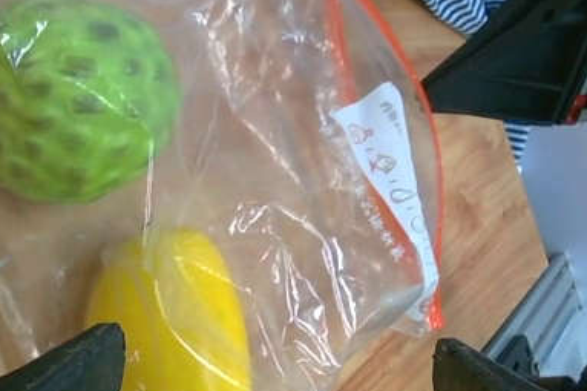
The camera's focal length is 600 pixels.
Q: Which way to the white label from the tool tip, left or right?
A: Right
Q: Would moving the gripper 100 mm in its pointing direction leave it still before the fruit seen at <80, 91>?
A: No
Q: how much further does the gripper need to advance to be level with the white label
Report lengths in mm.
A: Around 159 mm
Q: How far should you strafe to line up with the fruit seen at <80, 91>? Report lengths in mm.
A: Left by 65 mm
